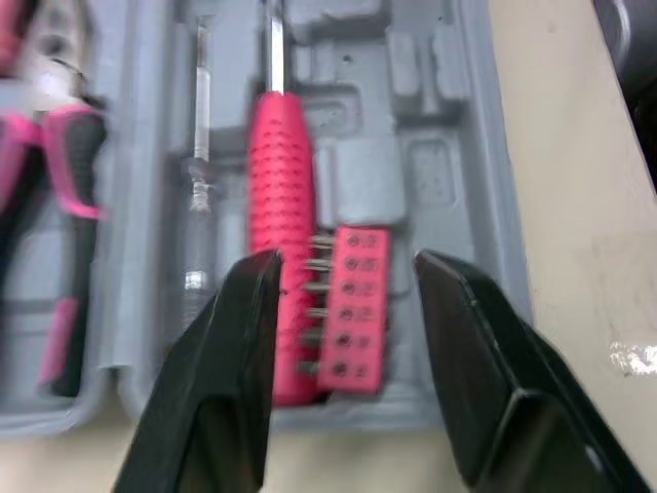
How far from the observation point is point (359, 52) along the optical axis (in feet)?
0.471

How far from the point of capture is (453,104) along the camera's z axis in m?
0.130

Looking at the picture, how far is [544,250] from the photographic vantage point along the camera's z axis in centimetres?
13.3

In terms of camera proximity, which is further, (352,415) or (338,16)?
(338,16)

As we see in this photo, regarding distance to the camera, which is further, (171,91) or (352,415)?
(171,91)

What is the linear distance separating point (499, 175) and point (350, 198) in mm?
45

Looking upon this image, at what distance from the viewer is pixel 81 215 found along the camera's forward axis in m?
0.133

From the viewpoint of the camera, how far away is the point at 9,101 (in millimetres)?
146

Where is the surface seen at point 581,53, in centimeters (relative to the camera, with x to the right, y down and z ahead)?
(9.3, -7.1, 14.6)

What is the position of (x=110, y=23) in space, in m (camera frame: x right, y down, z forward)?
(-0.082, -0.083, 0.148)

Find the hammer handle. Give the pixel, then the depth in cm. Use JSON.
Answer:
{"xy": [283, 206], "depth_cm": 12.6}

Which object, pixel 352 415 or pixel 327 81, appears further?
pixel 327 81

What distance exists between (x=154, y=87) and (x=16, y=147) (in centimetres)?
5.2

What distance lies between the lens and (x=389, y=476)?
4.36 inches

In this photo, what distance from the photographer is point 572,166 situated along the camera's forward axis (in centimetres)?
13.8

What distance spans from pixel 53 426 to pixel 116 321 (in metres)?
0.035

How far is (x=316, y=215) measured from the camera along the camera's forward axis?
0.129 meters

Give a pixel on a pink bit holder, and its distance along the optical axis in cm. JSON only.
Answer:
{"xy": [354, 329], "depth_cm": 11.5}

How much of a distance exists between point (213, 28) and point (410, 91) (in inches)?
3.08
